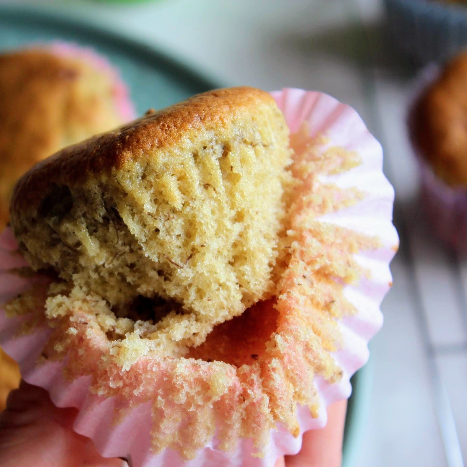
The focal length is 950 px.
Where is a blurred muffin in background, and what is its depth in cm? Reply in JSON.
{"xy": [14, 130], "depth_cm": 28.4}
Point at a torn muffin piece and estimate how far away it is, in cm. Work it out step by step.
Location: (164, 213)
Opposite edges: (36, 268), (290, 159)
Size in pixels = √((290 − 36)² + (268 − 159)²) = 276 px
Physical size ≈ 4.9 cm
Depth = focal length × physical size ÷ size in pixels = 950 × 4.9 ÷ 276 = 16.9 cm
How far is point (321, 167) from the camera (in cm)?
17.4
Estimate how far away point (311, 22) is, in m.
0.36
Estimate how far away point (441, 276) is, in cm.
28.0
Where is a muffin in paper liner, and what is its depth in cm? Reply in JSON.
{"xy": [61, 52], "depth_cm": 31.1}
